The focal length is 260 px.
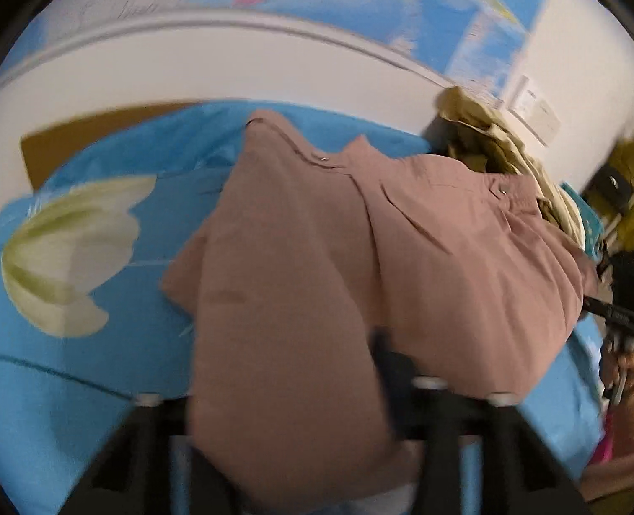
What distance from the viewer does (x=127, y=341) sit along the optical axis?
108 millimetres

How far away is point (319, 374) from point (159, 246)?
136mm

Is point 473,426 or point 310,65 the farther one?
point 310,65

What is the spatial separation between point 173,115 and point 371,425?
314 millimetres

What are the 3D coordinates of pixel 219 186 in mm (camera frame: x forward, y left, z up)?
(203, 82, 61)

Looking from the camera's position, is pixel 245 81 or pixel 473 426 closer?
pixel 473 426

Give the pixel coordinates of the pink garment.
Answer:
[344,241]

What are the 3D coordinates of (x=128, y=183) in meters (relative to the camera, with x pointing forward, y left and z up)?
(0.176, 0.165, 0.067)

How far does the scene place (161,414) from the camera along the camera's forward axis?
0.064m

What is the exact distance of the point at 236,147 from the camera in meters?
0.270

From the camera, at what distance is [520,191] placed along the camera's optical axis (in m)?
0.272

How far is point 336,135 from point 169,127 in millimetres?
201

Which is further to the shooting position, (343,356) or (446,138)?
(446,138)

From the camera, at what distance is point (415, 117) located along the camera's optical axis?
0.325m

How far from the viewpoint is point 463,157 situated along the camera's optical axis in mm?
319

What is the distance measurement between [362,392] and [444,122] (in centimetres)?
40.5

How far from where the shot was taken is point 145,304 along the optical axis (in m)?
0.125

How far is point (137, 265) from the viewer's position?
0.451 feet
